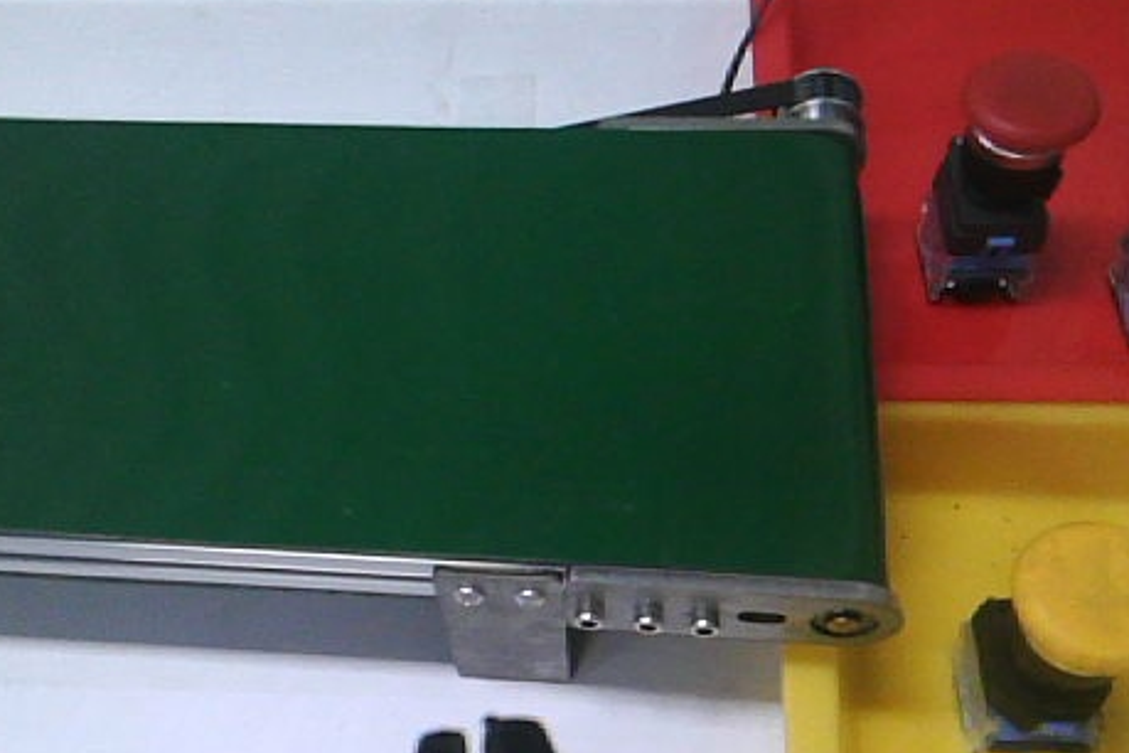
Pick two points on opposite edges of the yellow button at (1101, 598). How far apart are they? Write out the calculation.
Physical size: about 3.7 cm
Edges: (1101, 522), (1101, 675)
Size in pixels = 675 - 522 = 153 px
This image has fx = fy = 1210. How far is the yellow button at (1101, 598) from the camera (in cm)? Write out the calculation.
Depth = focal length * physical size / size in pixels = 1210 * 3.7 / 153 = 29.3 cm
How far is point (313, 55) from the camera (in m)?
0.507
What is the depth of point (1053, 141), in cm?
34.6
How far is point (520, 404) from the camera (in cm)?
32.4
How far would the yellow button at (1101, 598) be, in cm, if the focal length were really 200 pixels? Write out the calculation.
Depth = focal length * physical size / size in pixels = 200 * 3.7 / 153 = 4.8 cm
